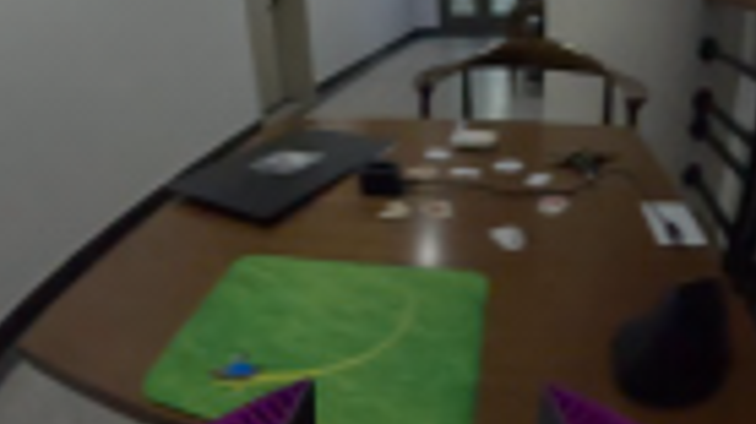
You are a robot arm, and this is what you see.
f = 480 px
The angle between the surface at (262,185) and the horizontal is 1 deg.
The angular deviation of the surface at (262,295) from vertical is 89 deg.
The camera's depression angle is 28 deg.
